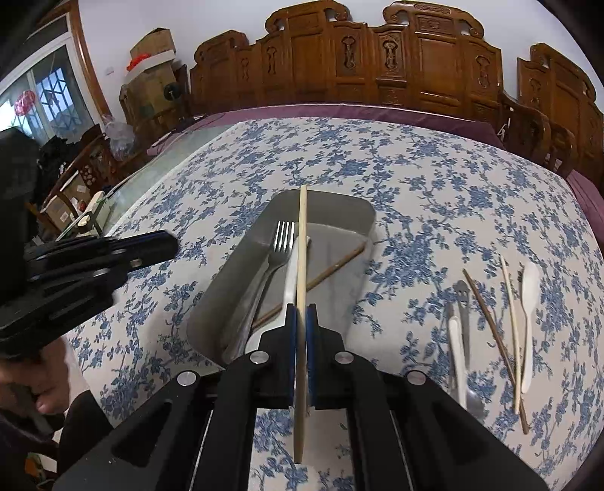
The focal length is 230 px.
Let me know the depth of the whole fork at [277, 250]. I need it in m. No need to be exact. 0.28 m
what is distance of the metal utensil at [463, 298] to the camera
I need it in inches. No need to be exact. 8 in
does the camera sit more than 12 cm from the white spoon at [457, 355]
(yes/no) yes
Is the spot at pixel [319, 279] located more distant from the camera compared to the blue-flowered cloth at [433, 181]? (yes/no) no
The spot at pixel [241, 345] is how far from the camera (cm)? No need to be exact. 22 cm
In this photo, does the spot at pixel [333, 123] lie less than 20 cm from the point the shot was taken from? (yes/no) no
